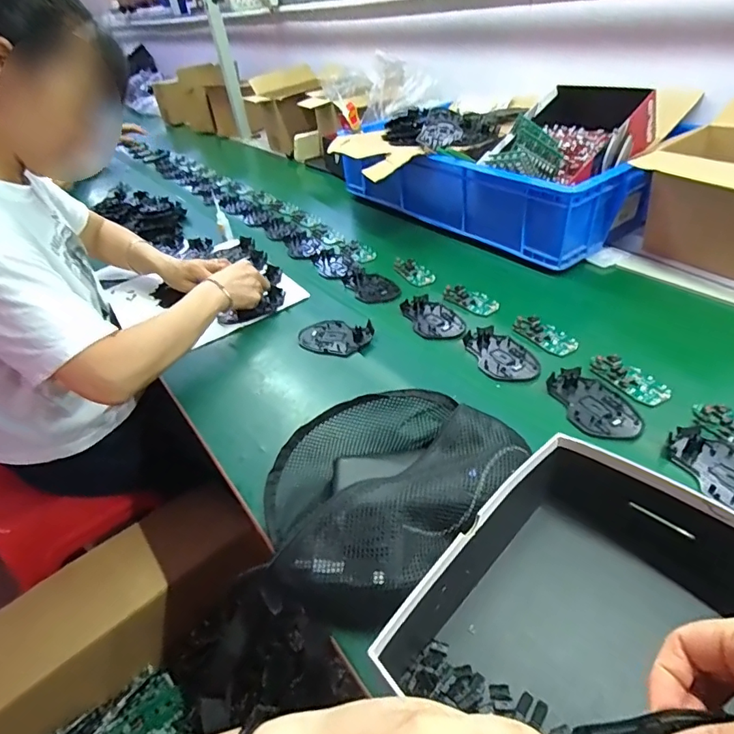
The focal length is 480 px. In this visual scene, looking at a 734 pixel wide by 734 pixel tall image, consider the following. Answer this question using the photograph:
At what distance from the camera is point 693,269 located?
0.78 m

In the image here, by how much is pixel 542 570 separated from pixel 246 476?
32.2 cm

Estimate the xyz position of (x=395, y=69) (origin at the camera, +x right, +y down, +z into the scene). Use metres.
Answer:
(0.071, -0.751, 1.213)

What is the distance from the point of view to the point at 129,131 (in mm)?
1723

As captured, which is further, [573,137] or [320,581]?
[573,137]

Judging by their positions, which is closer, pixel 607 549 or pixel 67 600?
pixel 607 549

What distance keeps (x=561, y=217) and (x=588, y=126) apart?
274 mm

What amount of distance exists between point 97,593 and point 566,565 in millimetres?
712

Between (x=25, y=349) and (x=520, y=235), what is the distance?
73.9cm

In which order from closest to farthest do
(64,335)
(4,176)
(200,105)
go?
1. (64,335)
2. (4,176)
3. (200,105)

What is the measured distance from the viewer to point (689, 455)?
1.624 feet

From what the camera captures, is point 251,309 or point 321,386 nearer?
point 321,386

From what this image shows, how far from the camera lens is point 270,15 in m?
1.68

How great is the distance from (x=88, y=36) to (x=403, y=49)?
0.82 metres

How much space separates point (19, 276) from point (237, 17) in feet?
5.02

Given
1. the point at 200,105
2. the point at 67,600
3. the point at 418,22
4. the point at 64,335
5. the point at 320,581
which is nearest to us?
the point at 320,581

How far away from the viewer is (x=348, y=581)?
1.298ft

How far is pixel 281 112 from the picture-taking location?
145.0 centimetres

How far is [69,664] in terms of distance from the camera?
700 millimetres

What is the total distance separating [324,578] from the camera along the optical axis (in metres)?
0.40

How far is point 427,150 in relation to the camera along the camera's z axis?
0.89 metres

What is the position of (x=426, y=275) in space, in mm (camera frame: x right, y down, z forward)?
(105, -161, 847)

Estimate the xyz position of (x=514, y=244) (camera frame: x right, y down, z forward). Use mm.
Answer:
(260, -215, 848)
